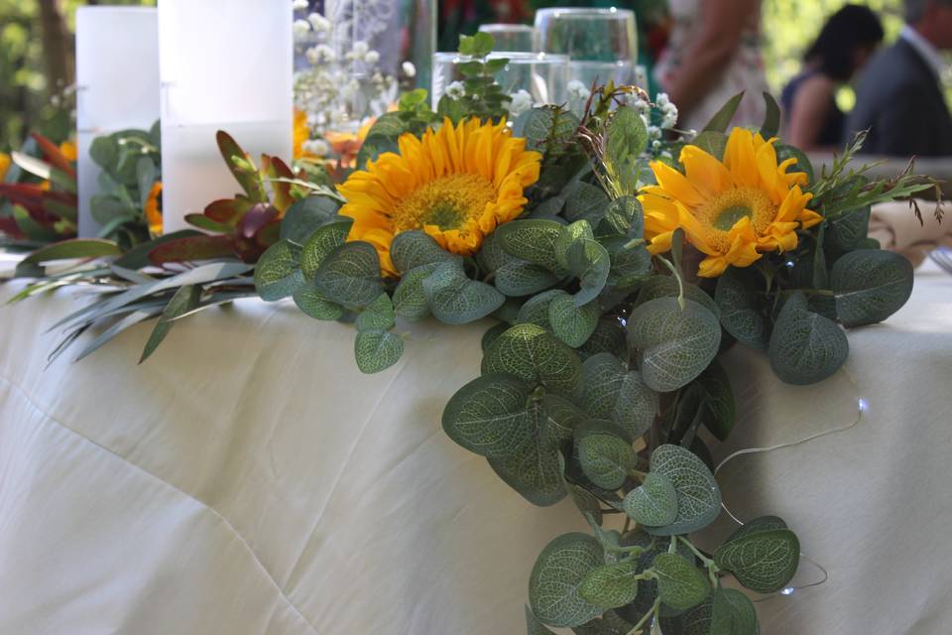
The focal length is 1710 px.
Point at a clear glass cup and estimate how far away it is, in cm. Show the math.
Position in the image: (511, 75)
Edges: (433, 70), (568, 77)
Size in pixels = sqrt((568 - 433)^2 + (77 - 70)^2) = 135 px
Physical size ≈ 10.1 cm
Depth = focal length * physical size / size in pixels = 1710 * 10.1 / 135 = 127.9 cm
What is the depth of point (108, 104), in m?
1.46
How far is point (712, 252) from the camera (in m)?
1.00
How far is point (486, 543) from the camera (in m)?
1.04
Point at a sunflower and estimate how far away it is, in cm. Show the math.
Position in the image: (442, 187)
Edges: (343, 214), (539, 157)
Size in pixels = sqrt((539 - 343)^2 + (214 - 157)^2) = 204 px
Physical size ≈ 12.9 cm
Depth = focal length * physical size / size in pixels = 1710 * 12.9 / 204 = 108.1 cm
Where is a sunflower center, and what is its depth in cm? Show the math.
Position in the image: (444, 203)
Edges: (393, 219), (495, 189)
Size in pixels = sqrt((495 - 393)^2 + (219 - 189)^2) = 106 px
Physical size ≈ 6.7 cm
Depth = focal length * physical size / size in pixels = 1710 * 6.7 / 106 = 108.1 cm
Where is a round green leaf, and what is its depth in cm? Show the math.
Position in the image: (535, 358)
Edges: (492, 344), (581, 373)
Size in pixels = sqrt((581 - 492)^2 + (373 - 344)^2) = 94 px
Physical size ≈ 5.3 cm
Depth = focal length * physical size / size in pixels = 1710 * 5.3 / 94 = 96.4 cm
